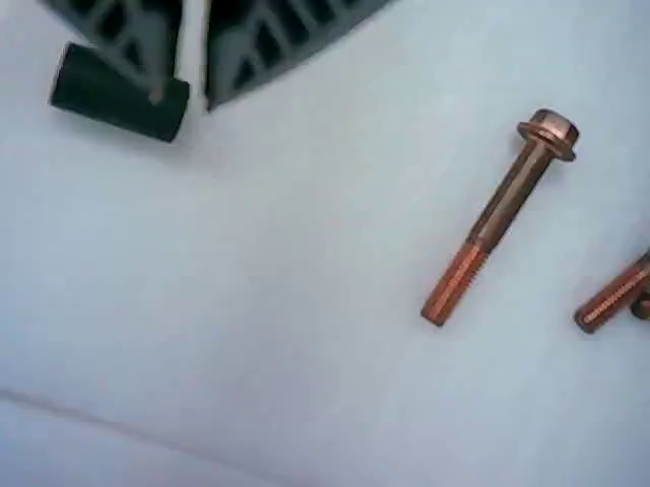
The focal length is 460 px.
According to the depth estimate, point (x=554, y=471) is 24 cm from the camera.
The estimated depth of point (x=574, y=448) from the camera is 24 cm.
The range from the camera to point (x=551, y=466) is 24 cm.
